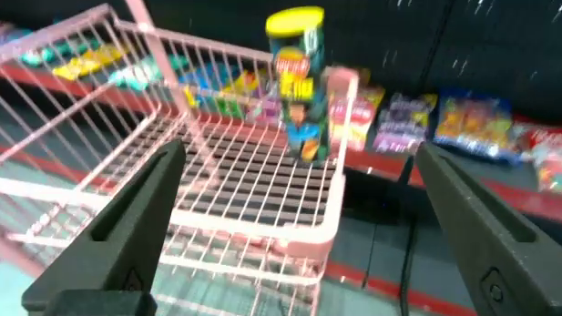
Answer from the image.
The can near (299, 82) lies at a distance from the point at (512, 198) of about 0.498 meters.
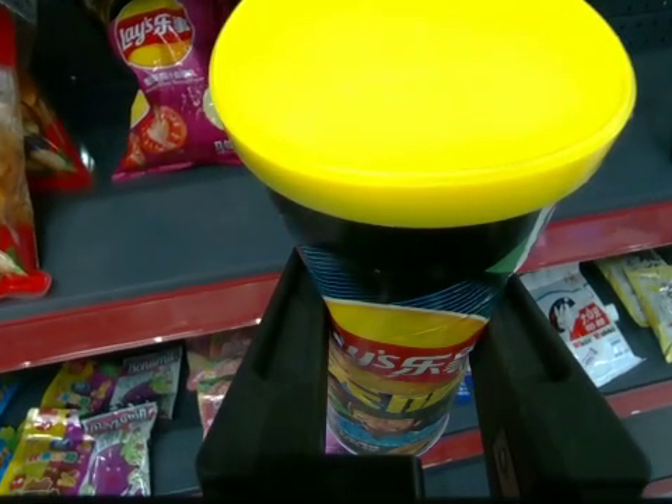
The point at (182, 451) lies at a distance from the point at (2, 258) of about 0.434 meters.
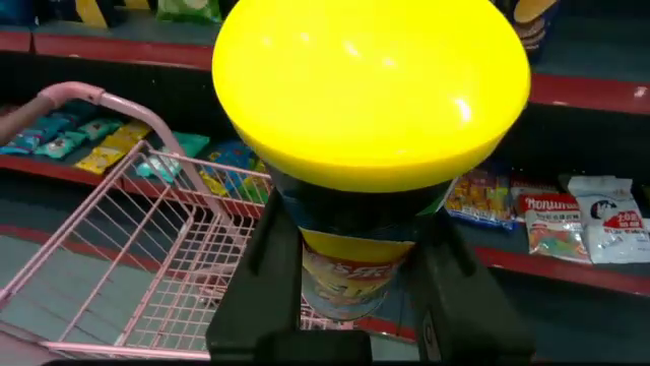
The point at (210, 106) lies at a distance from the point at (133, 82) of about 0.278 meters.
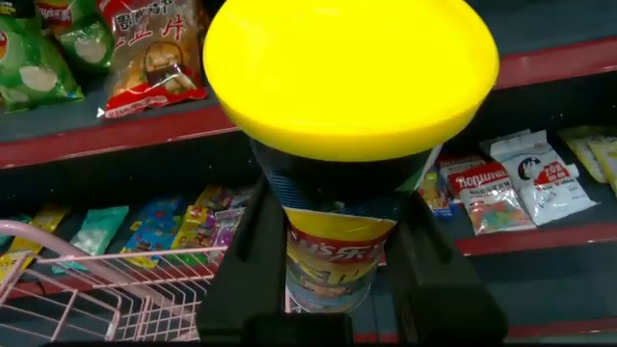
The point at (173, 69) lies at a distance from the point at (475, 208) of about 0.669 meters.
